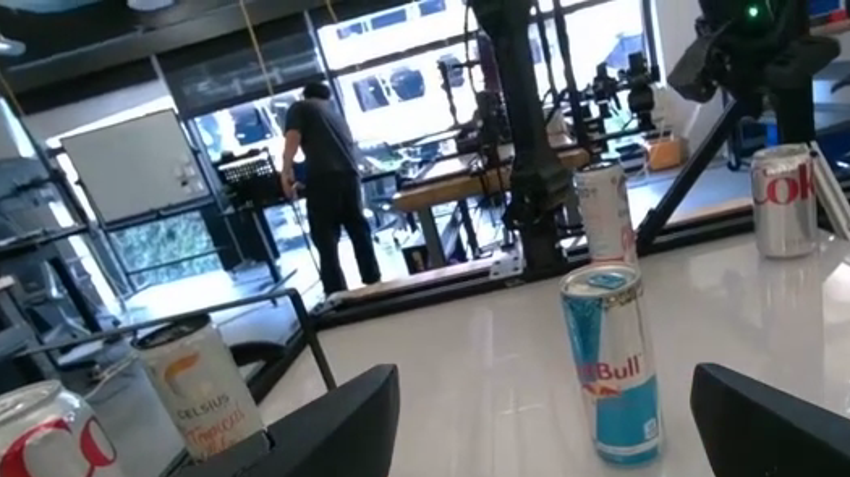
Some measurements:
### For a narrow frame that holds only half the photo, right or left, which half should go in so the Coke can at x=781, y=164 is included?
Right

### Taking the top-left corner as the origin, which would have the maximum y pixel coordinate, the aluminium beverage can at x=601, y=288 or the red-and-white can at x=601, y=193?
The aluminium beverage can

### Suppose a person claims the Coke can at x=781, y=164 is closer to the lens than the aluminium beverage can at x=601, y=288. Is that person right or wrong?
Wrong

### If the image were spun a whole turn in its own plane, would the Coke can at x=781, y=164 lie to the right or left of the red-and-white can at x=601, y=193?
Right

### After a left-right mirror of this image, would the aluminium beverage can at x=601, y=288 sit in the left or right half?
Left

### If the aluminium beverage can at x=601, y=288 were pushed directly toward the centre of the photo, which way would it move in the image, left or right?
Left

